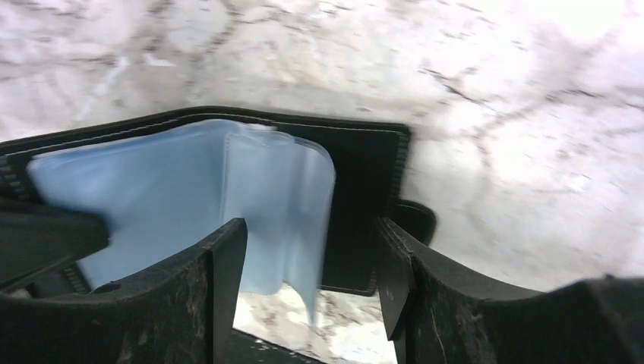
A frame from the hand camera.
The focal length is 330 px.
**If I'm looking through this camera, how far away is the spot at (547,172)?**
14.0cm.

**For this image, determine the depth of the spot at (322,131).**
15.3cm.

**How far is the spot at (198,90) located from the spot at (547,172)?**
17.1cm.

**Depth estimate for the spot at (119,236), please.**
13.3cm.

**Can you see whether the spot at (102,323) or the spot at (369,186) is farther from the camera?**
The spot at (369,186).

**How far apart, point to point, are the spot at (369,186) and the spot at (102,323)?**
12.7cm.

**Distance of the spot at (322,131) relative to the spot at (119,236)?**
9.6cm.

